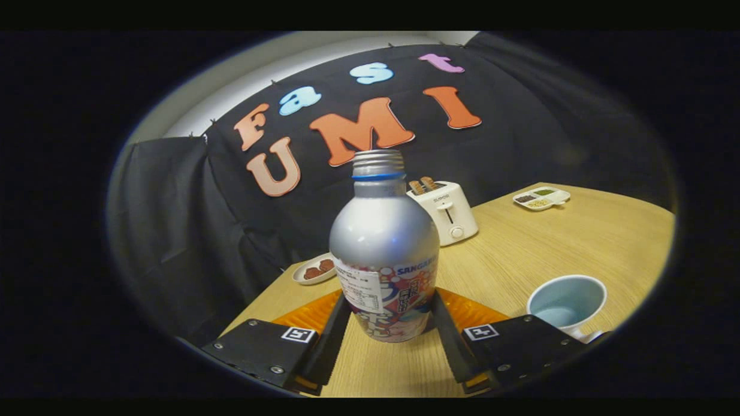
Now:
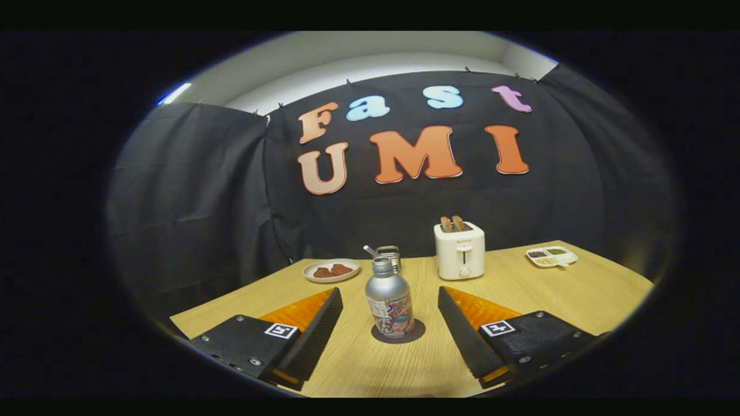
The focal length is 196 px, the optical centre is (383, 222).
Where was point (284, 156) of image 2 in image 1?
[233, 168]
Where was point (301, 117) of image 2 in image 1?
[236, 126]
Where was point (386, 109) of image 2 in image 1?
[317, 96]
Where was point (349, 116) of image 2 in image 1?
[282, 112]
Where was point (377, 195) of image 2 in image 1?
[337, 179]
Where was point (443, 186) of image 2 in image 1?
[400, 153]
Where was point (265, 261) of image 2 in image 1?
[258, 276]
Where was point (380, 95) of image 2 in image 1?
[307, 85]
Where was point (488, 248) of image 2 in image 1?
[471, 203]
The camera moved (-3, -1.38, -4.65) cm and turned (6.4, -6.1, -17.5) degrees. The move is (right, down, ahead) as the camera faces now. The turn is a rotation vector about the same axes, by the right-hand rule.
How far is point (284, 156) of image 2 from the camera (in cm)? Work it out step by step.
Match in image 1: (233, 168)
Lens distortion: too large to triangulate
Estimated depth ≈ 111.1 cm
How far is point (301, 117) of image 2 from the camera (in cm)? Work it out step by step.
Match in image 1: (236, 126)
Lens distortion: too large to triangulate
Estimated depth ≈ 101.9 cm
